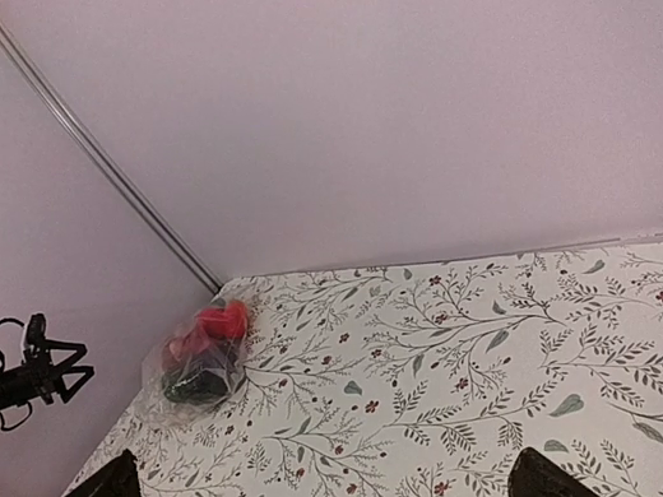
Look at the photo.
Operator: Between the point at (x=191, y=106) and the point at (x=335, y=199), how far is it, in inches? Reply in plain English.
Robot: About 10.8 in apart.
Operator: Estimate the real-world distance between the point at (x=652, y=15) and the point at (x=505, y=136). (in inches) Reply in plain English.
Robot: Around 8.1 in.
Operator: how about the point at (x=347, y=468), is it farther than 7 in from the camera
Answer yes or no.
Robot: yes
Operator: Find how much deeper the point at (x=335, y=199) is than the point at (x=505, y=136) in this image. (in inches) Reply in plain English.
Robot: 8.2 in, approximately.
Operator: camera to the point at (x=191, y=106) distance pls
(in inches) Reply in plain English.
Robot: I'd estimate 25.3 in.
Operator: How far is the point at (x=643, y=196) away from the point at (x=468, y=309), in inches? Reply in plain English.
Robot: The distance is about 9.5 in.
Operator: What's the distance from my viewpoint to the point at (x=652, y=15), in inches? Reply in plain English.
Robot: I'd estimate 10.4 in.
